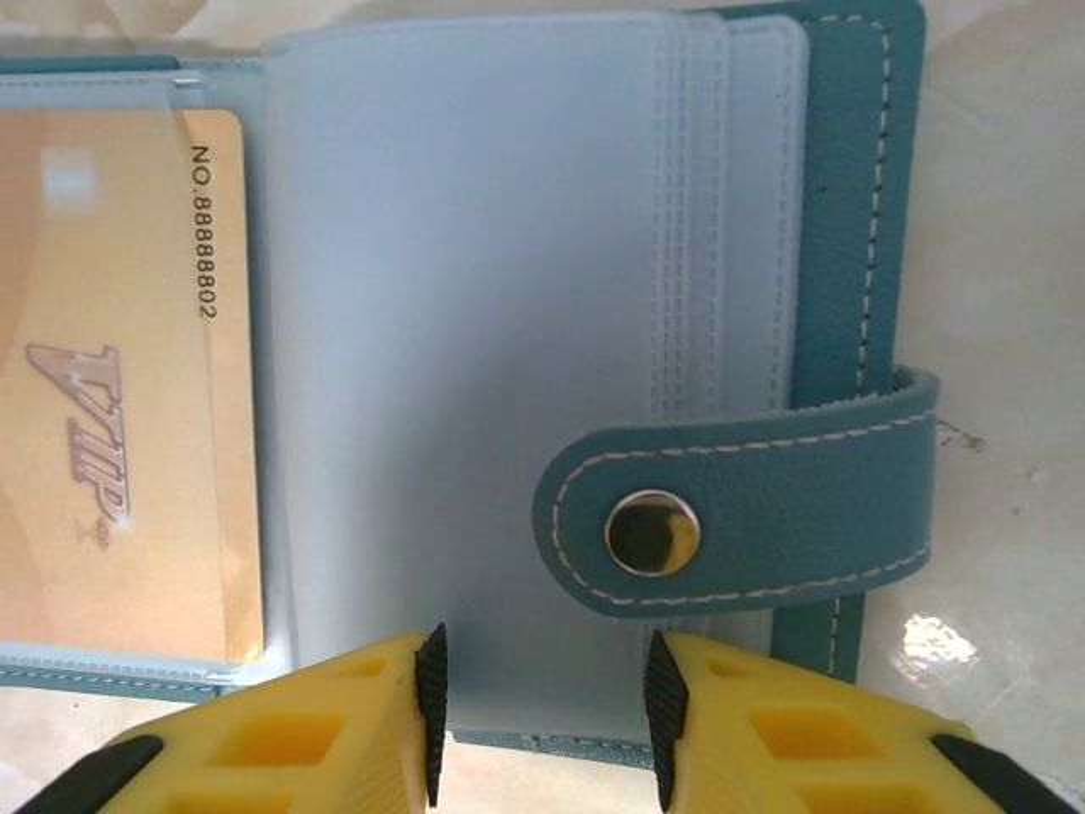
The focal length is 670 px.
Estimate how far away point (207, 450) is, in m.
0.100
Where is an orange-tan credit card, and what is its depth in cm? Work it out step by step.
Location: (127, 390)
Edges: (132, 111), (132, 652)
Size in the image = 652 − 111 = 541 px
Real size ≈ 8.6 cm
Distance = focal length × real size ÷ size in the image = 670 × 8.6 ÷ 541 = 10.7 cm
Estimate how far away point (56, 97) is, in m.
0.097
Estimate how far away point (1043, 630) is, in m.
0.085
